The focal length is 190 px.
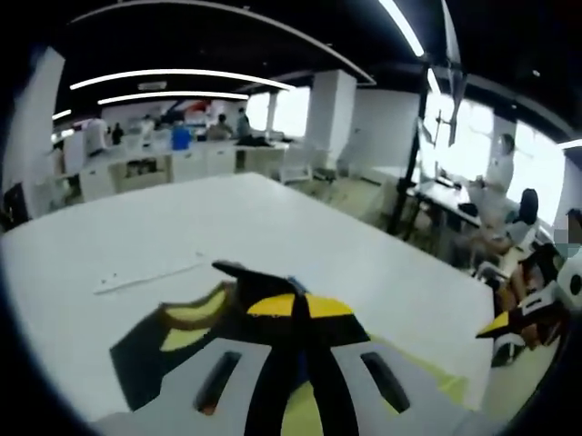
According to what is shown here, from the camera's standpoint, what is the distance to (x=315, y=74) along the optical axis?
134.97 inches

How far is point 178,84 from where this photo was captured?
3841 millimetres

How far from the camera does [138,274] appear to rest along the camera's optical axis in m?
0.262

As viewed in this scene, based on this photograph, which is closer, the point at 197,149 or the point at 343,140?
the point at 197,149

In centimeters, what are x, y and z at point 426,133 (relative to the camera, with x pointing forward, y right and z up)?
(58.9, 50.7, 32.3)

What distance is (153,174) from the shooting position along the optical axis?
356.0 centimetres

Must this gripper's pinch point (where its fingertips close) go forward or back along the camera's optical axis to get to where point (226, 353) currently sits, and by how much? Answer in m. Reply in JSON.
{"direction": "back", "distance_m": 0.069}

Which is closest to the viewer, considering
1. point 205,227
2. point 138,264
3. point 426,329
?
point 426,329

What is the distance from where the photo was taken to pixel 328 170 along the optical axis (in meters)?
3.234

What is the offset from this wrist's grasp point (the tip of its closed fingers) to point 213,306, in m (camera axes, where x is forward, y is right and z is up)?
(0.124, -0.126, -0.088)

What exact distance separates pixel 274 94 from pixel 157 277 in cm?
613.4

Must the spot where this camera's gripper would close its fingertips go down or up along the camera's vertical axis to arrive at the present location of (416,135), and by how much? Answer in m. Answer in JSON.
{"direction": "up", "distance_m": 0.349}

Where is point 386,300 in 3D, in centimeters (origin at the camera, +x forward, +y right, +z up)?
(30.7, 16.2, -15.8)

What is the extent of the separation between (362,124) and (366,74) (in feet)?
4.072

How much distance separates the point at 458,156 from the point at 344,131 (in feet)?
7.863

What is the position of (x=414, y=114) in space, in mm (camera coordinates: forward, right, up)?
(3124, 2433, 2103)

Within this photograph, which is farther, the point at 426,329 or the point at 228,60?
the point at 228,60

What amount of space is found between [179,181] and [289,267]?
2.001 m

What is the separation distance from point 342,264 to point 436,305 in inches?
9.04

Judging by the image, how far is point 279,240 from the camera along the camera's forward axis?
457mm

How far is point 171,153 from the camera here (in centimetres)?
167.3

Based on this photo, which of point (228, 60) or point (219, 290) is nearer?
point (219, 290)

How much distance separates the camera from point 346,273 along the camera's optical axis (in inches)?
14.59

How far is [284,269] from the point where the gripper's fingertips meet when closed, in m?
0.249

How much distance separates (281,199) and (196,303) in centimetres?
50.4

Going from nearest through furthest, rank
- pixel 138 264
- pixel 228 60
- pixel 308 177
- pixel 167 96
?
pixel 138 264 < pixel 308 177 < pixel 228 60 < pixel 167 96

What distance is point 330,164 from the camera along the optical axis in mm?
3764
